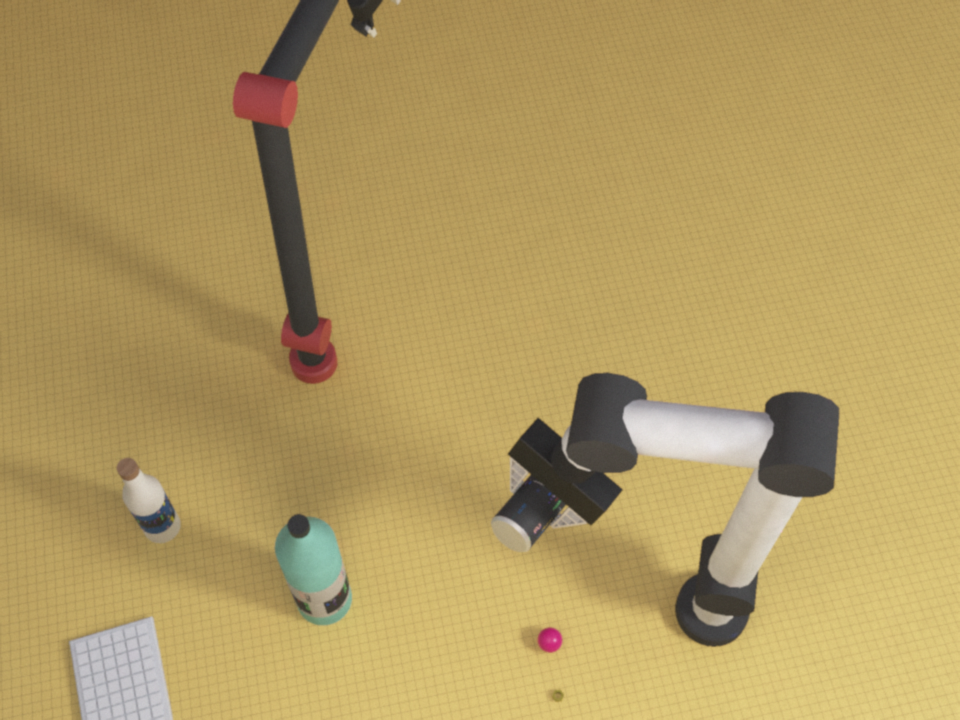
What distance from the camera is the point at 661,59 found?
2576 mm

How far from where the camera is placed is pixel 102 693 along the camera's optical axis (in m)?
1.94

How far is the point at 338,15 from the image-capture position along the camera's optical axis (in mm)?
2644

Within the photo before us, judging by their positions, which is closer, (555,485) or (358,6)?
(555,485)

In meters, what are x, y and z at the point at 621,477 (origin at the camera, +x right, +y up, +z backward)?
(0.235, -0.195, -2.126)

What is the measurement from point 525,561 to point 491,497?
0.407 ft

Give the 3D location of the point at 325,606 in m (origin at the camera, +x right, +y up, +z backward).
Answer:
(-0.233, -0.372, -1.933)

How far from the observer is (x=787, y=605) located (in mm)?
2016

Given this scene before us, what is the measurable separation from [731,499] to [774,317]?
0.37 metres

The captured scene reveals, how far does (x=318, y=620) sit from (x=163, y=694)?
0.26 meters

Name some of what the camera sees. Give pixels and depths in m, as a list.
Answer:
- bottle [314, 569]: 1.803 m

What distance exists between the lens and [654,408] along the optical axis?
1.52 meters

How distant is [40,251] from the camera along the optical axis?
7.748 feet

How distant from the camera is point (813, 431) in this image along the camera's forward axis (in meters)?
1.44

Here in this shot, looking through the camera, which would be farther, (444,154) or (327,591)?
(444,154)

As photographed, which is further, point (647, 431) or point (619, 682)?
point (619, 682)

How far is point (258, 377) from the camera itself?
2227 millimetres

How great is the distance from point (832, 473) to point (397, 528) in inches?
33.57
